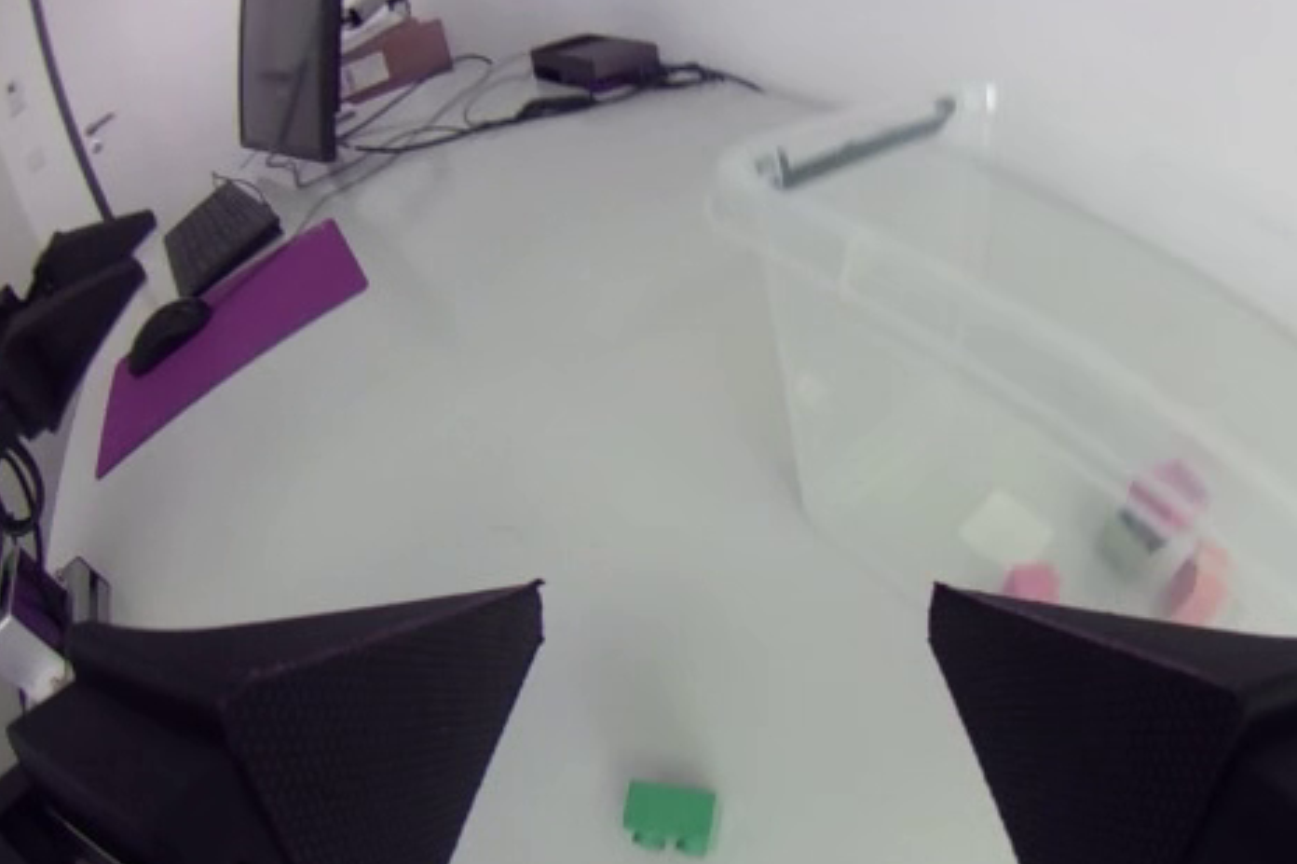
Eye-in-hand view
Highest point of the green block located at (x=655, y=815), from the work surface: 3.0cm
